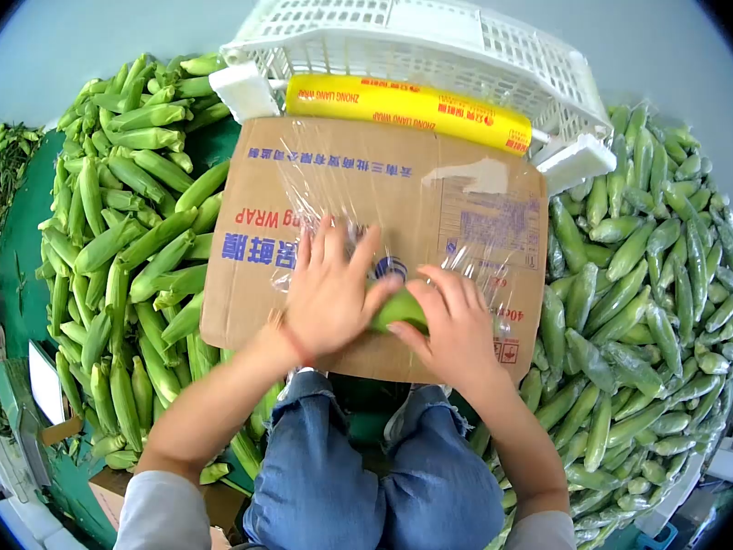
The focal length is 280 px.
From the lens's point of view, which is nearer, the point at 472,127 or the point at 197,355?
the point at 472,127

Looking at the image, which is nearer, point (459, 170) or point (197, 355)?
point (459, 170)

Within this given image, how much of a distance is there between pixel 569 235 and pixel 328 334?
22.75 inches

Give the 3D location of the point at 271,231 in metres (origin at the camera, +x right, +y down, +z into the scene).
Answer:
(-0.124, -0.057, 0.351)

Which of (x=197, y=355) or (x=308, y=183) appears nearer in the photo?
(x=308, y=183)

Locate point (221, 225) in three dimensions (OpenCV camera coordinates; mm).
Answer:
(-196, -67, 343)

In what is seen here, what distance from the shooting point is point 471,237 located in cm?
36.8

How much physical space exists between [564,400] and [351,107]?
2.601 feet

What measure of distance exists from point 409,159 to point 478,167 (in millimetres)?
108

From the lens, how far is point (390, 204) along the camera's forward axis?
1.194 ft

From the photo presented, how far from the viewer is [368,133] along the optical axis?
372 millimetres

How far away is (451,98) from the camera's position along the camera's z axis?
37.7 cm

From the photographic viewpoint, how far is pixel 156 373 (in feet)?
1.481

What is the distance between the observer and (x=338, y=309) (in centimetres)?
26.6

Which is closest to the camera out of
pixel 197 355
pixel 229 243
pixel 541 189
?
pixel 229 243

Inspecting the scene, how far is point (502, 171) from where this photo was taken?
375mm

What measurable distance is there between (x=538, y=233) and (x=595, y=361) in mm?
357

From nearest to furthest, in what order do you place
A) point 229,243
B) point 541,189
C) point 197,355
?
point 229,243 → point 541,189 → point 197,355

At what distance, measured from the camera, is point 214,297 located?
1.098 feet

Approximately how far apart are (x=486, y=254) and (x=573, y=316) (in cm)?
32.4

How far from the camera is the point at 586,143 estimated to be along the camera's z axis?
26.0cm

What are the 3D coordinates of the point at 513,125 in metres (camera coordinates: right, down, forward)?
(0.249, -0.249, 0.380)

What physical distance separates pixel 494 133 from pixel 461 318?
328 millimetres
